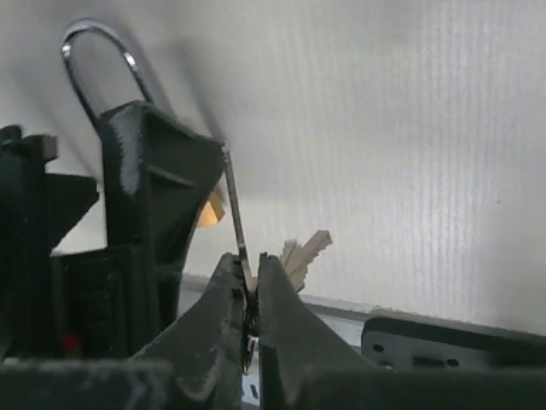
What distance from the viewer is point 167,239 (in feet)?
0.710

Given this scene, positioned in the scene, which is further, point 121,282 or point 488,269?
point 488,269

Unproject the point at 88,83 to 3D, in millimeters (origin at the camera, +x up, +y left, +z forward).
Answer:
(62, 95, 280)

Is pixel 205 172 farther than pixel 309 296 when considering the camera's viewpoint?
No

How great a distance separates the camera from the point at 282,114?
25.0 centimetres

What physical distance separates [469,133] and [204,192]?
0.375 ft

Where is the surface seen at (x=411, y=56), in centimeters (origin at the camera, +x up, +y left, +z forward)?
(5.7, -5.3, 21.4)

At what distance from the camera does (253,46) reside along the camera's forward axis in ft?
0.771

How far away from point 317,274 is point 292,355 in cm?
22.6

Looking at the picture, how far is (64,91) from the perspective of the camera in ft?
0.949

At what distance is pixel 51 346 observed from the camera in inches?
7.36

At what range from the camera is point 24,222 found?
7.41 inches

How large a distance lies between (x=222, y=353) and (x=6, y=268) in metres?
0.138

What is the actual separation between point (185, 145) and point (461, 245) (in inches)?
5.30

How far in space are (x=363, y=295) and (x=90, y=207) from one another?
0.526 feet

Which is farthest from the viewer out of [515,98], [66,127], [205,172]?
[66,127]

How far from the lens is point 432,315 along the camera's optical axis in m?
0.292

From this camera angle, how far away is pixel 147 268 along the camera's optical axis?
0.617 feet

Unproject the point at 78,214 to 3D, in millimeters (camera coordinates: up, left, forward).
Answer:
(-5, 108, 306)

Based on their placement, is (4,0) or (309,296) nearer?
(4,0)

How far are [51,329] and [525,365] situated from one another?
224 mm

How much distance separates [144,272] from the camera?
0.188m

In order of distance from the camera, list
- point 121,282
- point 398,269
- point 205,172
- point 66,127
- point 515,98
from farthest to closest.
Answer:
point 66,127 > point 398,269 > point 205,172 > point 515,98 > point 121,282
